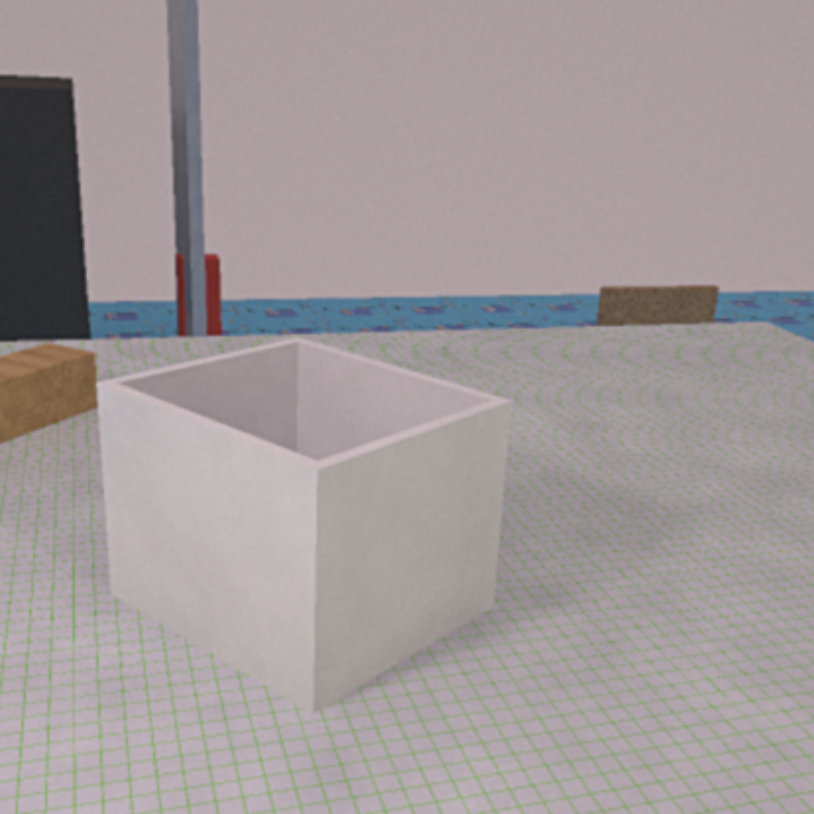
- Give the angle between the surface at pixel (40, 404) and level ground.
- ~90°.
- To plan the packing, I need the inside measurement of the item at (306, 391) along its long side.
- ~14.6 cm.
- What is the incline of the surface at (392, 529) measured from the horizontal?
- ~90°.
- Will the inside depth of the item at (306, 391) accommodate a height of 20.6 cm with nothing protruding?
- No.
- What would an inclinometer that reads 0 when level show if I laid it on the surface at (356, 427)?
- ~90°.
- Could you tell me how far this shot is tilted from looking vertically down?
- ~71°.
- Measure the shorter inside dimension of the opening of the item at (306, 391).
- ~12.7 cm.
